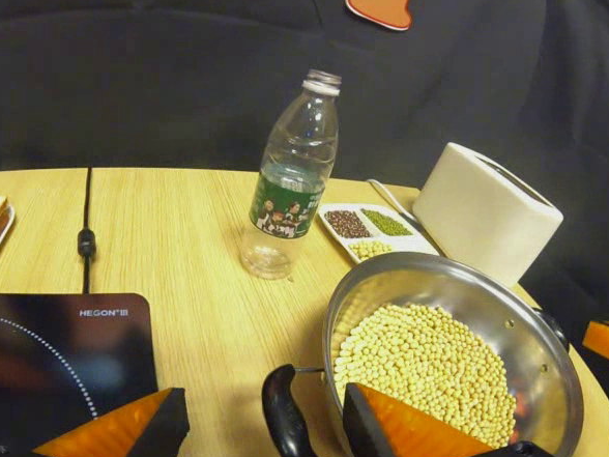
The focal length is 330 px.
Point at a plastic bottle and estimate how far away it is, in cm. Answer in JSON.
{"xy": [292, 184], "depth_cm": 28.5}
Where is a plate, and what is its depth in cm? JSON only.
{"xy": [1, 236], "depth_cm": 28.6}
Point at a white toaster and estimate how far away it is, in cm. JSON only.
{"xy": [487, 210], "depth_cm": 36.8}
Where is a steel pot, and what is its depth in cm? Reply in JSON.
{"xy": [533, 345], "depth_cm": 25.4}
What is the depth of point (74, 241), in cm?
32.5
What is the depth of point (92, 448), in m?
0.08
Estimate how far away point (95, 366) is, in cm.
17.8
